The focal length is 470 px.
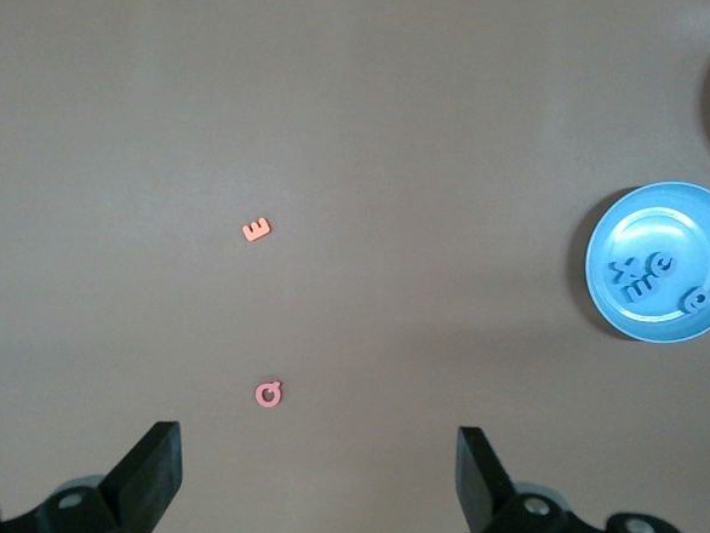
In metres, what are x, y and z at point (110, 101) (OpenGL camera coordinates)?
(-0.316, 0.214, -0.601)

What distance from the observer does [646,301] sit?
23.40 inches

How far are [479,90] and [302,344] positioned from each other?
394mm

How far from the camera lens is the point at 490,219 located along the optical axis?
59.9 cm

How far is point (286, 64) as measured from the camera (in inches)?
23.32

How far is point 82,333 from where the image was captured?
62.5cm

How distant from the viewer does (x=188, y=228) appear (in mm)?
611

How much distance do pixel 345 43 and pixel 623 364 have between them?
0.543m

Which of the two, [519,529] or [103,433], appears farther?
[103,433]

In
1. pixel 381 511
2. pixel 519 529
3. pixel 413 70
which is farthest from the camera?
pixel 381 511

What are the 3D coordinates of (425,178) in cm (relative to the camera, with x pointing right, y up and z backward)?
(9.0, 11.1, -59.8)

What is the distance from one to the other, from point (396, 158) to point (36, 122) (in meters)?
0.472

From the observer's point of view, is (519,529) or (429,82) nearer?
(519,529)

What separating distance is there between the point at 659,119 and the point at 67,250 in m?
0.780

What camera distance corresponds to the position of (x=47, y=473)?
0.639 meters

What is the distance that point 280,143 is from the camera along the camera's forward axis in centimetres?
60.0

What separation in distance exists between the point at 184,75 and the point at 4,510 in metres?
0.649

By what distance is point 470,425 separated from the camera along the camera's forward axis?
61.8cm

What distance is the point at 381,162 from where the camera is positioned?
598 mm

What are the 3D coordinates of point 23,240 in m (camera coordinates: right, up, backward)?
(-0.443, 0.035, -0.617)

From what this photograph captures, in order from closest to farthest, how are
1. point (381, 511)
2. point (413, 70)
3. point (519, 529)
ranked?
point (519, 529) < point (413, 70) < point (381, 511)

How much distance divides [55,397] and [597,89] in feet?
2.688
